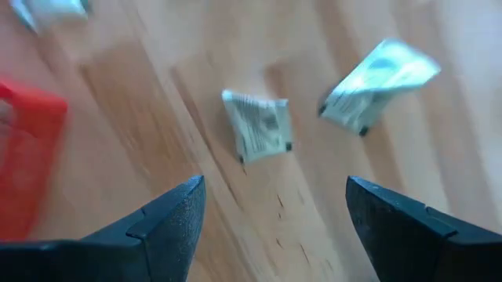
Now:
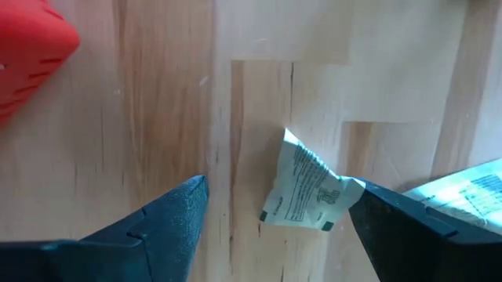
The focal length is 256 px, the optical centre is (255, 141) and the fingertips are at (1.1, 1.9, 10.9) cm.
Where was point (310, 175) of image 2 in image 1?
[250, 114]
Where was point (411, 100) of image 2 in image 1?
[296, 36]
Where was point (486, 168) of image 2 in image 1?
[373, 56]
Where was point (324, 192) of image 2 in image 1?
[266, 120]
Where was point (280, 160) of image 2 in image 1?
[228, 114]
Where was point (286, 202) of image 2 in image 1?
[248, 140]
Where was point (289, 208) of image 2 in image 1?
[252, 144]
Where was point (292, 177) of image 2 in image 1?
[241, 120]
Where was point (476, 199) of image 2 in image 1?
[373, 79]
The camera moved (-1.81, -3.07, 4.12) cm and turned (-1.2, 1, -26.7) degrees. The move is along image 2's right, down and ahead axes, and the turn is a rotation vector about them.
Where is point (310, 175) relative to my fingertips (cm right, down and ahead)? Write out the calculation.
Same point in image 1: (250, 114)
Lens distortion: small
With the camera's turn undone = (250, 114) rotated by (1.2, -1, 26.7) degrees = (260, 108)
Disparity in y = 108 - 175 = -67 px
Pixels from centre = 108 - 141 = -33 px
Depth = (focal length · move down - pixels from centre · move ahead) / disparity = (256 · (-3.07) - (-33) · 4.12) / (-67) = (-785.92 - (-135.96)) / (-67) = -649.96 / (-67) = 9.7 cm
Right of the camera = (x - centre x) · depth / focal length = (310 - 255) · 9.7 / 256 = 2.1 cm
Down from the camera = (y - centre y) · depth / focal length = (175 - 141) · 9.7 / 256 = 1.3 cm
From the fingertips = (right, down, depth) - fingertips = (2.1, 1.3, 9.7) - (1.1, 1.9, 10.9) = (1.0, -0.6, -1.2) cm
Between the fingers? yes
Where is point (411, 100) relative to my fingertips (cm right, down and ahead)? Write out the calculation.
Same point in image 1: (296, 36)
Lens distortion: small
With the camera's turn undone = (296, 36) rotated by (1.2, -1, 26.7) degrees = (336, 59)
Disparity in x = 336 - 411 = -75 px
Pixels from centre = 336 - 255 = 81 px
Depth = (focal length · move right - pixels from centre · move ahead) / disparity = (256 · (-1.81) - 81 · 4.12) / (-75) = (-463.36 - 333.72) / (-75) = -797.08 / (-75) = 10.6 cm
Right of the camera = (x - centre x) · depth / focal length = (411 - 255) · 10.6 / 256 = 6.5 cm
Down from the camera = (y - centre y) · depth / focal length = (100 - 141) · 10.6 / 256 = -1.7 cm
From the fingertips = (right, down, depth) - fingertips = (6.5, -1.7, 10.6) - (1.1, 1.9, 10.9) = (5.4, -3.6, -0.3) cm
Between the fingers? no
